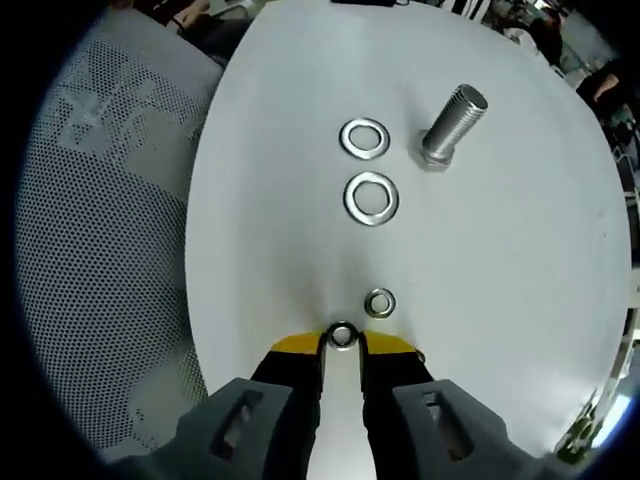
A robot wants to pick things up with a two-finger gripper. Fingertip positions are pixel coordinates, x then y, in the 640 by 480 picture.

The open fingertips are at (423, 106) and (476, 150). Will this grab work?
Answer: Yes

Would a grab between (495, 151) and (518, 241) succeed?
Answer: No

